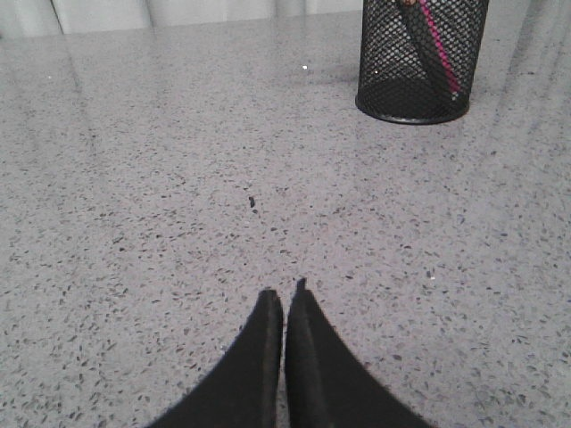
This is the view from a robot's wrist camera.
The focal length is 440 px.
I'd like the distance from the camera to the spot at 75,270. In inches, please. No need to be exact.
8 in or so.
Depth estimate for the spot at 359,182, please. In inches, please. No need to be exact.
I'd say 10 in.
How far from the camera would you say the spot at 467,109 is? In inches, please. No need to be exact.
12 in.
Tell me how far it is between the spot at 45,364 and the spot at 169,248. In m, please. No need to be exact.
~0.07 m
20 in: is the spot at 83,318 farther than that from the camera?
No
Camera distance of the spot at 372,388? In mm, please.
That's 72 mm.
